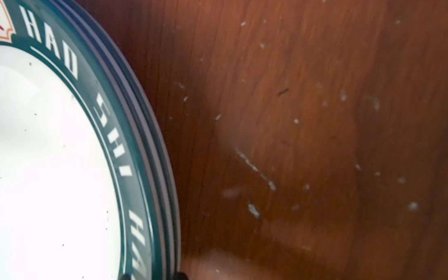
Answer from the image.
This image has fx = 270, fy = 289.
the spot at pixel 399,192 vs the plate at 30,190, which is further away The plate at 30,190
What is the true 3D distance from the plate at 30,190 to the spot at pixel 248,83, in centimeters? 11.9 centimeters
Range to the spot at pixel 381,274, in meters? 0.107 meters
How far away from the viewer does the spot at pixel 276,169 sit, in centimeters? 10.8 centimeters
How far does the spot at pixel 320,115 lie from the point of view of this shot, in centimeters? 10.2 centimeters
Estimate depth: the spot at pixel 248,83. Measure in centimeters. 10.5 centimeters
